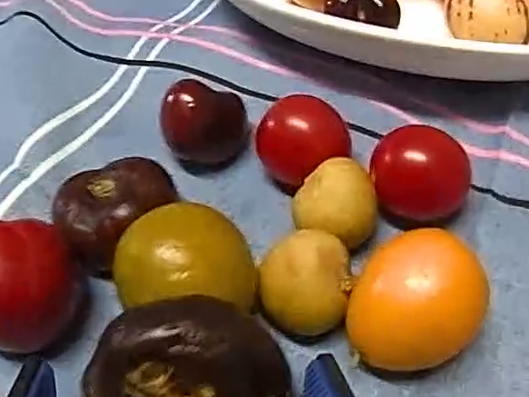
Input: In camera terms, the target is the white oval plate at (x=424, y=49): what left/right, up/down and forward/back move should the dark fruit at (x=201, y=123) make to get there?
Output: right 7.8 cm, up 2.7 cm and back 1.1 cm
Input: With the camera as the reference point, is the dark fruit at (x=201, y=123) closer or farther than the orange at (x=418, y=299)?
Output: farther
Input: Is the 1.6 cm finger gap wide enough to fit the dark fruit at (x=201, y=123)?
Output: no
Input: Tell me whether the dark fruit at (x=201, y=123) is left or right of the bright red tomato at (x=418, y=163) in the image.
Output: left
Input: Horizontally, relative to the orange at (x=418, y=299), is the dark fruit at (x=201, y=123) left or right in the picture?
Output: left
